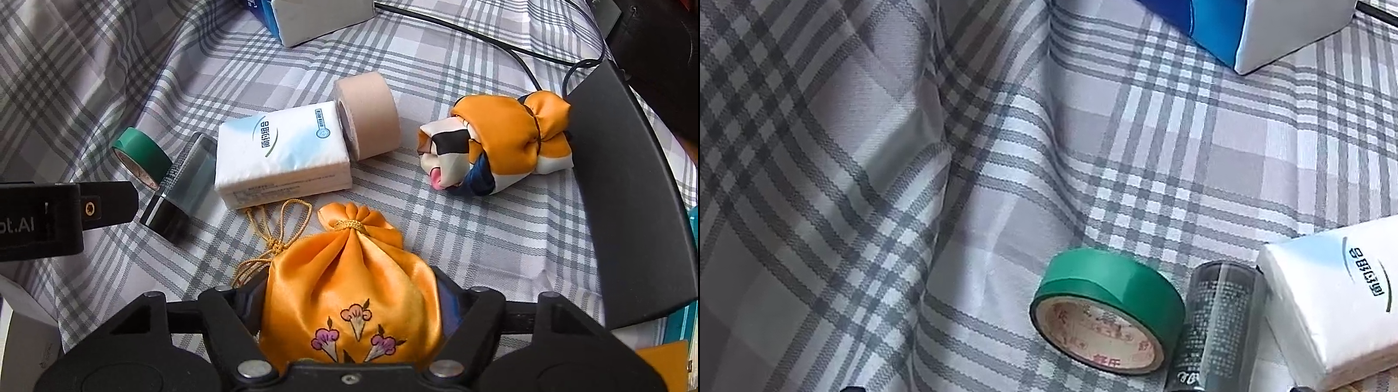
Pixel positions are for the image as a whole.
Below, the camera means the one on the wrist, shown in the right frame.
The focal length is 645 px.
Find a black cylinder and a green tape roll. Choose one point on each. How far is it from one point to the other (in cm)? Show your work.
Black cylinder: at (1209, 359), depth ~ 19.7 cm
Green tape roll: at (1106, 312), depth ~ 19.0 cm
Difference in the image plane ~ 3.6 cm
Depth difference = 19.7 - 19.0 = 0.7 cm
Distance = sqrt(difference in the image plane**2 + depth difference**2) = sqrt(3.6**2 + 0.7**2) = 3.7 cm
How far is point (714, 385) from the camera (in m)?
0.171
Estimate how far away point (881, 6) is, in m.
0.210
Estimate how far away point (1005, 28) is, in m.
0.281
